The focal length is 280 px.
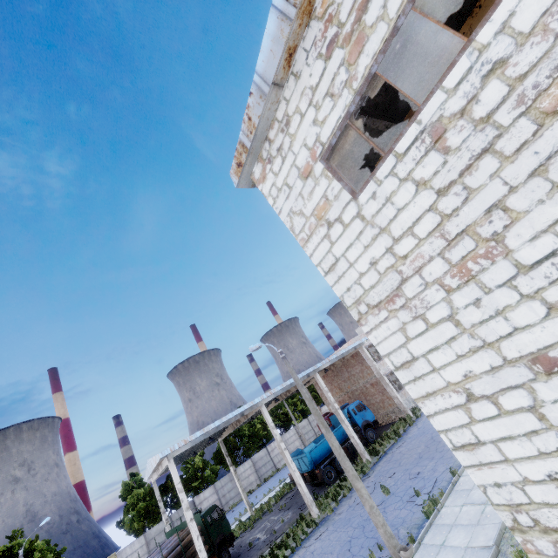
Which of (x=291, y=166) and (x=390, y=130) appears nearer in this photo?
(x=291, y=166)

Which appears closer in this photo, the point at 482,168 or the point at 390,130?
the point at 482,168

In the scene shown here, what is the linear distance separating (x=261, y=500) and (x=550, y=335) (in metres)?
38.3

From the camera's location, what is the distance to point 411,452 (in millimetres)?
18781

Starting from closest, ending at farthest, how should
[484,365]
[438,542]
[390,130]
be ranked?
[484,365] → [390,130] → [438,542]

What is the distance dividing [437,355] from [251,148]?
512 cm

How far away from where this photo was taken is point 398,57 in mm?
5738

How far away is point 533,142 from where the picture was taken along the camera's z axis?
278cm

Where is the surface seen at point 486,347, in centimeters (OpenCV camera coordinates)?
(258, 85, 346)

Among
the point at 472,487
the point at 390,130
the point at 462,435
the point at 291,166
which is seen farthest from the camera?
the point at 472,487

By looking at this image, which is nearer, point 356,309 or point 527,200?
point 527,200

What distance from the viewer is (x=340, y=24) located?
406cm

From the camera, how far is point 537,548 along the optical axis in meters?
3.48

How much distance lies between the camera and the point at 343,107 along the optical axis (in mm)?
4289

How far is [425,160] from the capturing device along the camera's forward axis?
3.57m

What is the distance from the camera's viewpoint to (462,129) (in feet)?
10.5

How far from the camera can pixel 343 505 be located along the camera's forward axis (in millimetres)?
17641

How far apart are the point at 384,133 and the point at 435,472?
54.3 feet

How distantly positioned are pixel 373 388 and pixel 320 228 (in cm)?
2944

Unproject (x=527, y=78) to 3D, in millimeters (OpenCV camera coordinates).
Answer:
(2424, -1948, 2717)

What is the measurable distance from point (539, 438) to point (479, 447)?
2.48 ft

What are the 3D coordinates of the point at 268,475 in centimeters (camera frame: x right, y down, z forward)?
(-147, 2887, 4097)

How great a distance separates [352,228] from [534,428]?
11.2ft
